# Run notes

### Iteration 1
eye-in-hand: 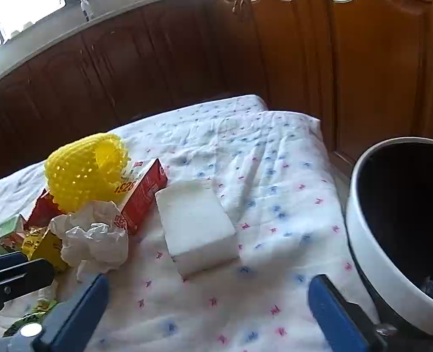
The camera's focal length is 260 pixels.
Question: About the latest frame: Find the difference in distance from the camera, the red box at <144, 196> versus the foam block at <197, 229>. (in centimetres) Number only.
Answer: 7.3

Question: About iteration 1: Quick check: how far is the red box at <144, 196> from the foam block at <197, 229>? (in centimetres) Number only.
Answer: 9.5


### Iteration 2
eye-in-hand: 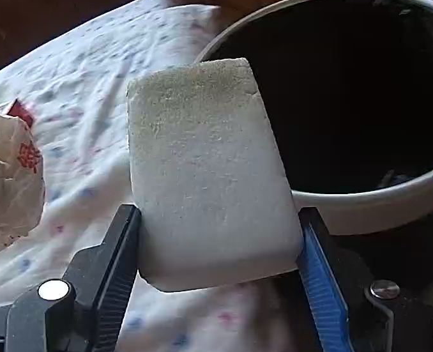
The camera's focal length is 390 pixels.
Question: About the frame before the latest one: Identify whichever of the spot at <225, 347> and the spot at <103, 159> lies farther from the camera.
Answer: spot at <103, 159>


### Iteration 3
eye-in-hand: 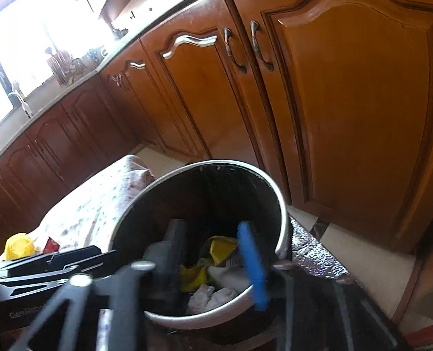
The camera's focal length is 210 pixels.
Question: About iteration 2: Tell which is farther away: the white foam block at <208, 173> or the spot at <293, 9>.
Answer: spot at <293, 9>


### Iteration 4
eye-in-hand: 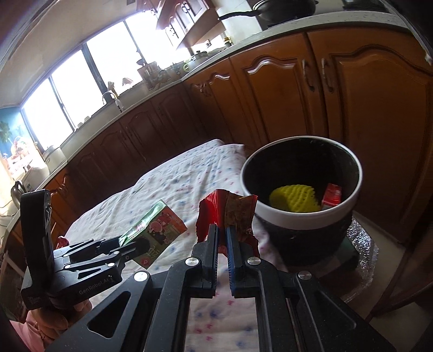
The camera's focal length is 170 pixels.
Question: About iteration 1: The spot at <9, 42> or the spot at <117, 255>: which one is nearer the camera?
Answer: spot at <117, 255>

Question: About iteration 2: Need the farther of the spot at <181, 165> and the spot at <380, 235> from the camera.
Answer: spot at <380, 235>

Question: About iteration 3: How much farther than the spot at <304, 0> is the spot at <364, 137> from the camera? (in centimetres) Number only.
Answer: 10.5

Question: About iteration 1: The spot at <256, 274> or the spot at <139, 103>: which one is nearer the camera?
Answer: spot at <256, 274>

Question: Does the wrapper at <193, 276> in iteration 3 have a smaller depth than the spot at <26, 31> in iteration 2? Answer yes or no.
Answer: yes

